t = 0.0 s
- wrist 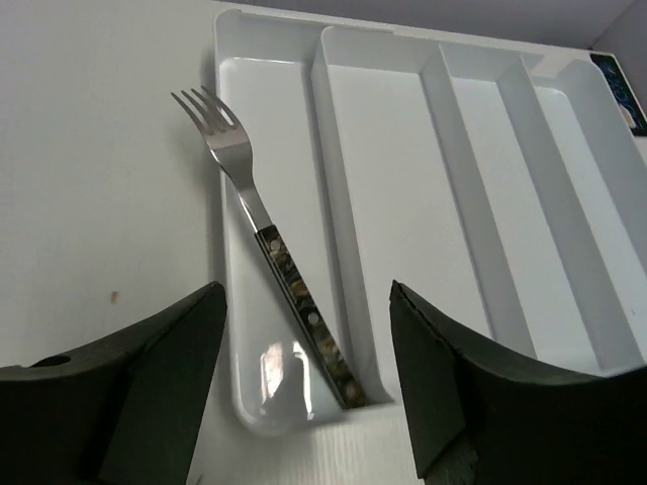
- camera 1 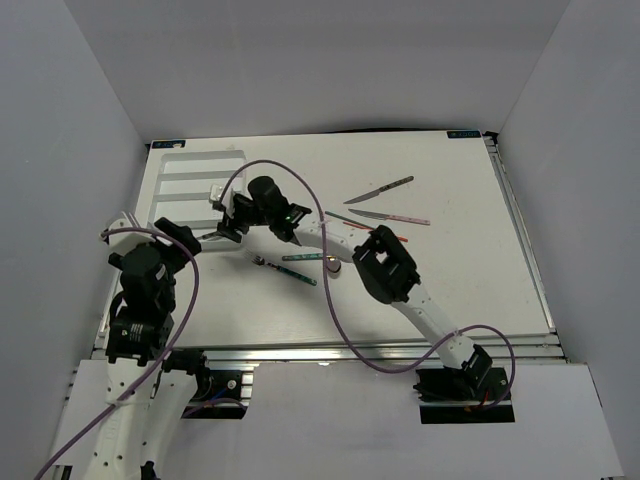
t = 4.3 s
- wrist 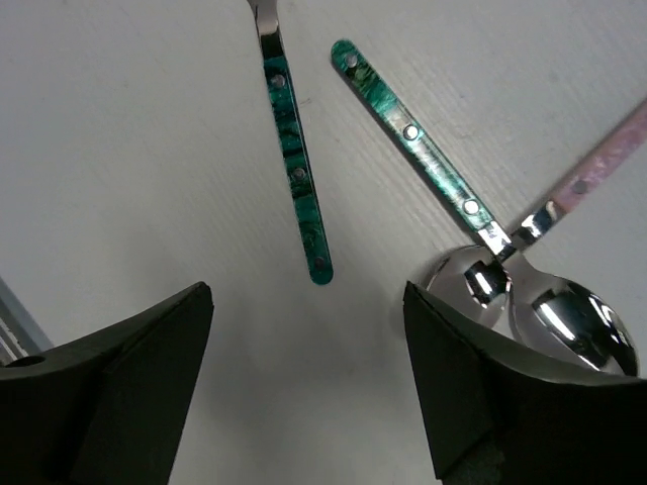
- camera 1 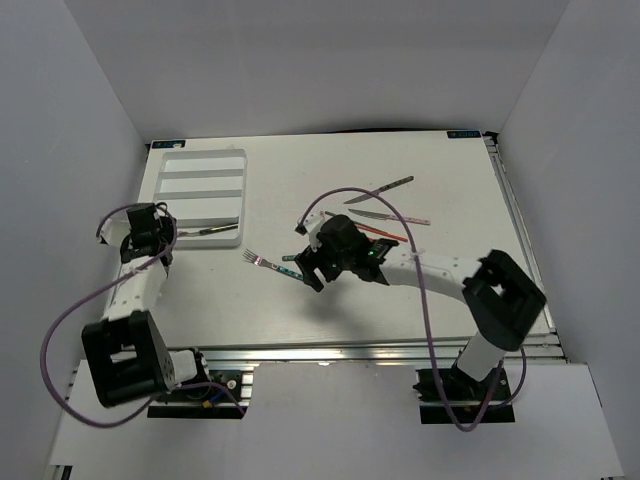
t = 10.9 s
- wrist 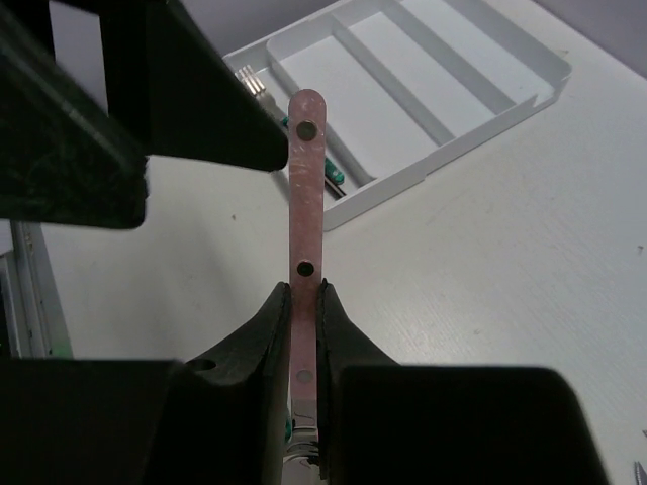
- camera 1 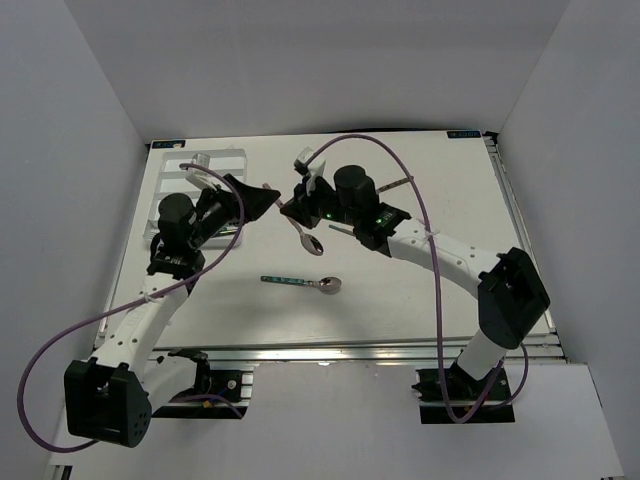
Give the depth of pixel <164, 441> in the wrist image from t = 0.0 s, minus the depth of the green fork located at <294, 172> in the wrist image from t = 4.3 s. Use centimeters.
-10.8 cm

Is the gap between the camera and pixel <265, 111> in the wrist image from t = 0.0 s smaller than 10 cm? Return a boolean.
False

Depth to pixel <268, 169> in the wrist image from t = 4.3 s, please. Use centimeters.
21.0 cm

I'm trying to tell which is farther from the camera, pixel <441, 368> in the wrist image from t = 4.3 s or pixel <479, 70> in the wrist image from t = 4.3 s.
Pixel <479, 70> in the wrist image from t = 4.3 s

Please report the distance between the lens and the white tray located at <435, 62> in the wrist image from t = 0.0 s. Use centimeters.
33.0 cm

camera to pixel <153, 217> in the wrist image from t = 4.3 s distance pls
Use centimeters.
21.9 cm

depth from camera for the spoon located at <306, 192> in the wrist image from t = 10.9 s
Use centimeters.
13.0 cm

